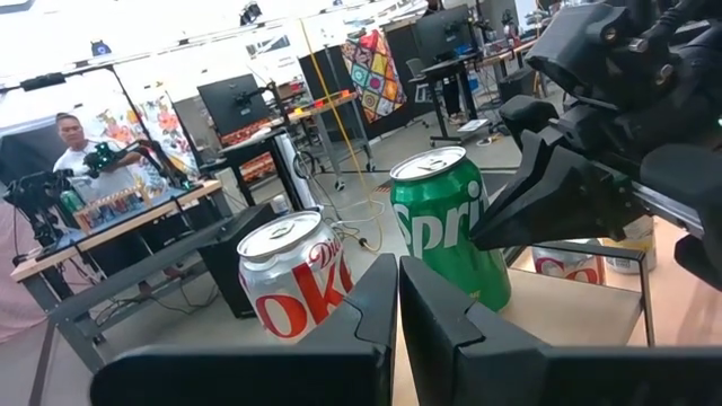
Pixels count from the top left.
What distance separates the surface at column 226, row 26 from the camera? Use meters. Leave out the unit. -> 5.03
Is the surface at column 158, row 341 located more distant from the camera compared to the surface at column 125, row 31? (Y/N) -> N
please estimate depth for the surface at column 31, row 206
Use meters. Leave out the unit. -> 2.38
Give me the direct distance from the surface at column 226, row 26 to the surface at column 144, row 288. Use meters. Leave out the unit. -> 3.92
